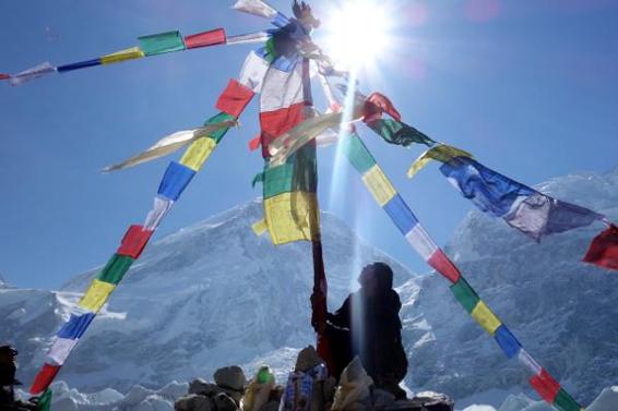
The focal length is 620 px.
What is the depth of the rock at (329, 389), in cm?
688.7
